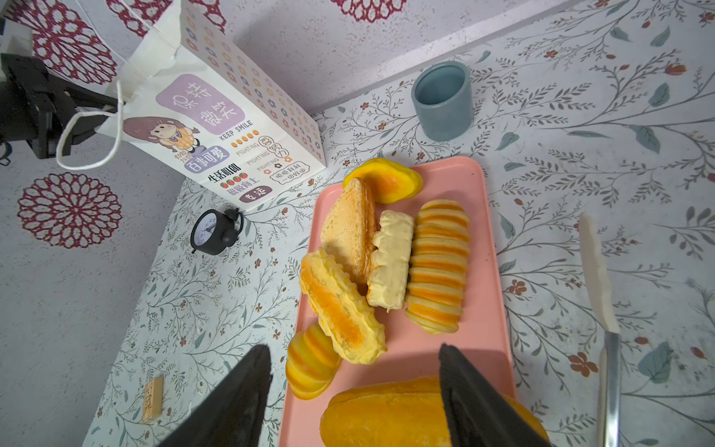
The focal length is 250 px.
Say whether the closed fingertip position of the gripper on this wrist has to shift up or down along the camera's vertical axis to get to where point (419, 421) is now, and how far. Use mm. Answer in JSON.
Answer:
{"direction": "down", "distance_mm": 116}

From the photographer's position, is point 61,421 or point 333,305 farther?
point 61,421

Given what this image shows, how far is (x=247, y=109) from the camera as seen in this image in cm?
35.5

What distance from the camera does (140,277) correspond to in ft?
2.265

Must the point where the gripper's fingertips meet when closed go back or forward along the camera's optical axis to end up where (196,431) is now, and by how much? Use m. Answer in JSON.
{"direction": "back", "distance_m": 0.037}

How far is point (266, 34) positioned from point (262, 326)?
0.505m

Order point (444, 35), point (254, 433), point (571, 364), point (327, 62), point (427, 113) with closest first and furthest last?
point (254, 433) < point (571, 364) < point (427, 113) < point (444, 35) < point (327, 62)

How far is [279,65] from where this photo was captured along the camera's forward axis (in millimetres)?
536

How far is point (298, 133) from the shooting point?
0.435 metres

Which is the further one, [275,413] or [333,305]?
[275,413]

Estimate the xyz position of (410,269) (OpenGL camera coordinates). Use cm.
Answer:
(6.4, -5.6, -29.0)

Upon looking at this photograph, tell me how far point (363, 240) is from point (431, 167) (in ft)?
0.482

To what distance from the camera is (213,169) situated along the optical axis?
43.3 cm

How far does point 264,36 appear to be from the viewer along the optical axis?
1.595 feet

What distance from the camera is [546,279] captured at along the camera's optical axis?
0.262 meters

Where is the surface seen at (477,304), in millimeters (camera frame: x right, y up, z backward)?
(137, -91, -279)

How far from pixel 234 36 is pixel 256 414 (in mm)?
601

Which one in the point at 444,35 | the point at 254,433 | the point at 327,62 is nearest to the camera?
the point at 254,433

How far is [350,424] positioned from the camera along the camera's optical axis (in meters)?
0.242

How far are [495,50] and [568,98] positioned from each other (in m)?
0.145

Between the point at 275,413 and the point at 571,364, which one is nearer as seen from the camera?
the point at 571,364

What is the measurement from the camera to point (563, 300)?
249 millimetres

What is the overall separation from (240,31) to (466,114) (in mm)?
448

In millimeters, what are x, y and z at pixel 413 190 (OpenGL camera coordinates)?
(79, 34, -341)

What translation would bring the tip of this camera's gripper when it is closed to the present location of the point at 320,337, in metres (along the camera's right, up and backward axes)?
(-0.042, -0.090, -0.217)

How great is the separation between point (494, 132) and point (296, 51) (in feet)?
1.334

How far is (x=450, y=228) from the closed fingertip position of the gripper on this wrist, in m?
0.228
